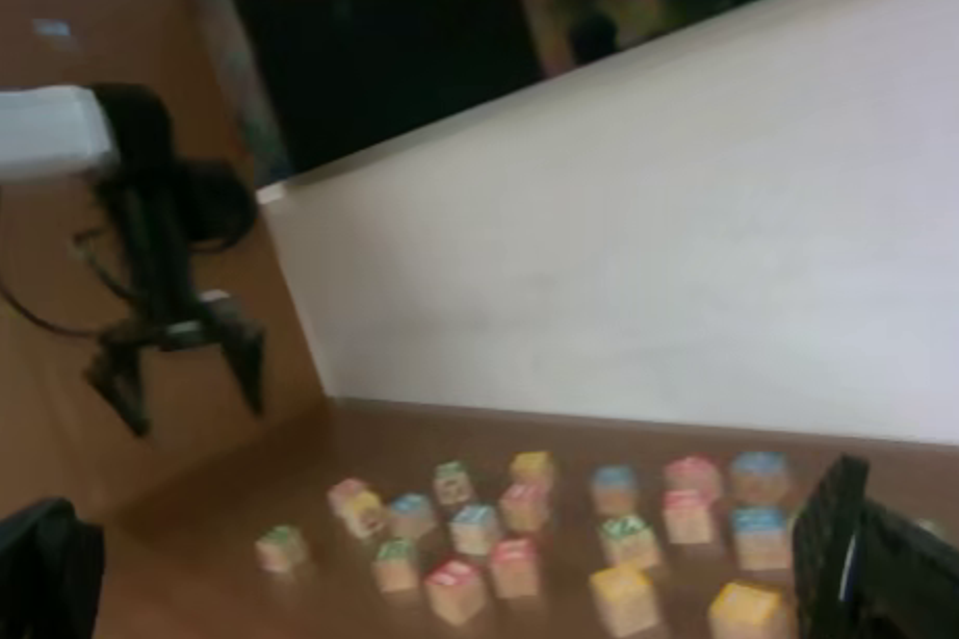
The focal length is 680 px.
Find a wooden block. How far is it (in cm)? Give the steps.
Location: (620, 585)
Endpoints: (598, 609), (653, 590)
Span in the image = sqrt((653 - 598)**2 + (609 - 590)**2) = 58 px
Physical span ~ 3.8 cm
Distance from the camera = focal length * physical span / span in the image = 680 * 3.8 / 58 = 44.6 cm
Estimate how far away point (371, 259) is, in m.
1.006
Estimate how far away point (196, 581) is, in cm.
66.7
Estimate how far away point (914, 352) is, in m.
0.549
